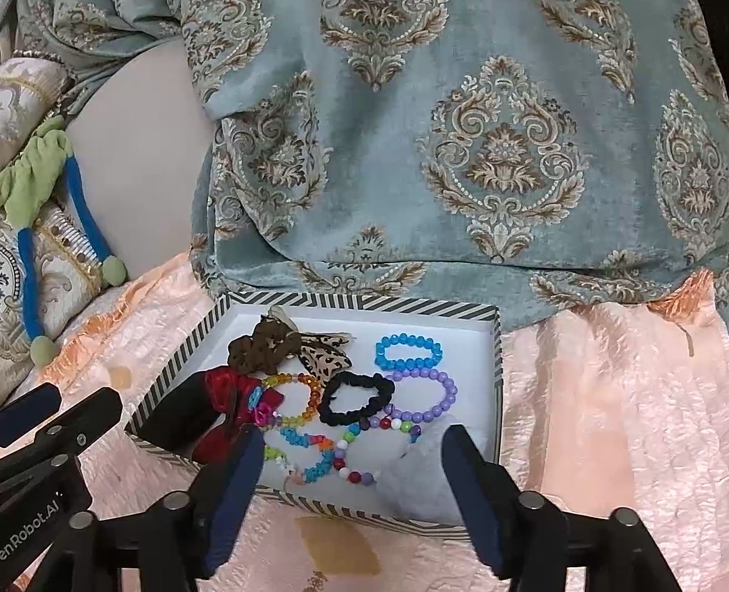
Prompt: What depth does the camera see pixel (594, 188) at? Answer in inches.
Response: 13.4

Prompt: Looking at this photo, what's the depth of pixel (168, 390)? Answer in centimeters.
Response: 31.9

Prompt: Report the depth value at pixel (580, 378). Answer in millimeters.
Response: 274

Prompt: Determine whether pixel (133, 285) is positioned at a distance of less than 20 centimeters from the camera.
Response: No

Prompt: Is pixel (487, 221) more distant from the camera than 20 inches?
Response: No

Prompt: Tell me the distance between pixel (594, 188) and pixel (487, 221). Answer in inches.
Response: 5.8

